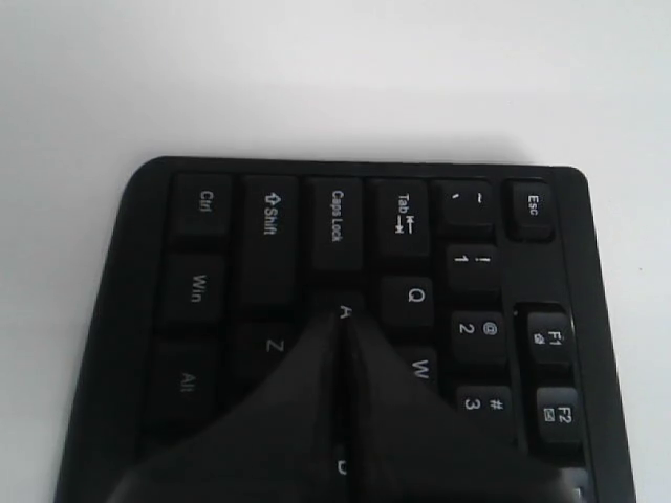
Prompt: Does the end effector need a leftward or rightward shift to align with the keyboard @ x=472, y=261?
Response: Right.

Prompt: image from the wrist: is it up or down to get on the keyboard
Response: Up.

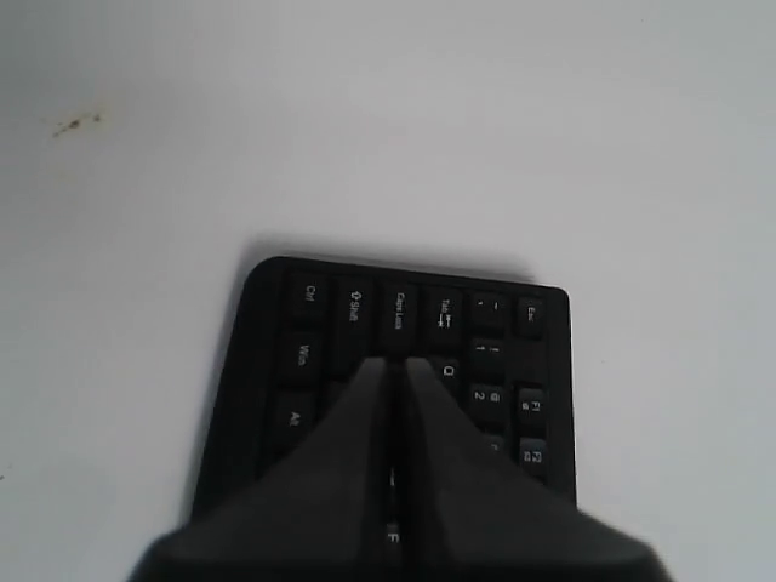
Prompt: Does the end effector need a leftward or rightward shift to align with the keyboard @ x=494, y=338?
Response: Right.

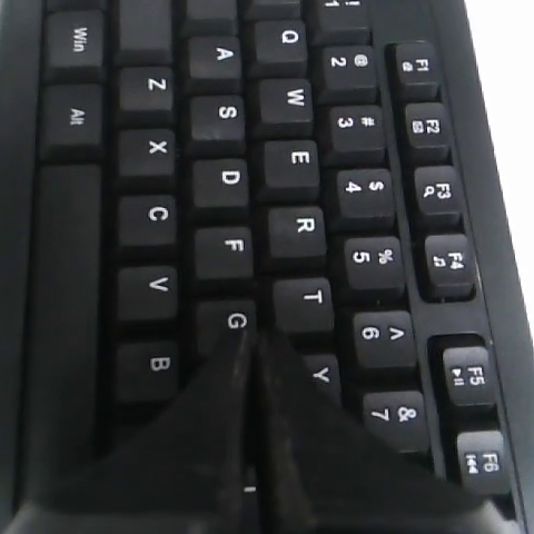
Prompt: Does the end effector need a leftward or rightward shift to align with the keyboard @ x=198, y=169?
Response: Left.

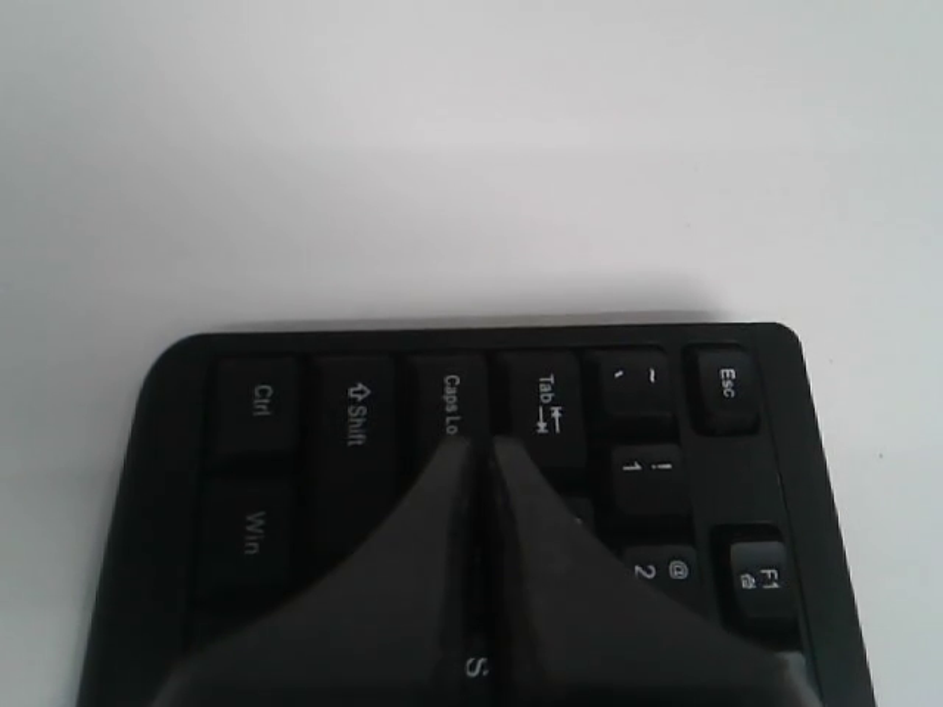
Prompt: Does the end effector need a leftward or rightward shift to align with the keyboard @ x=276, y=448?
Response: Left.

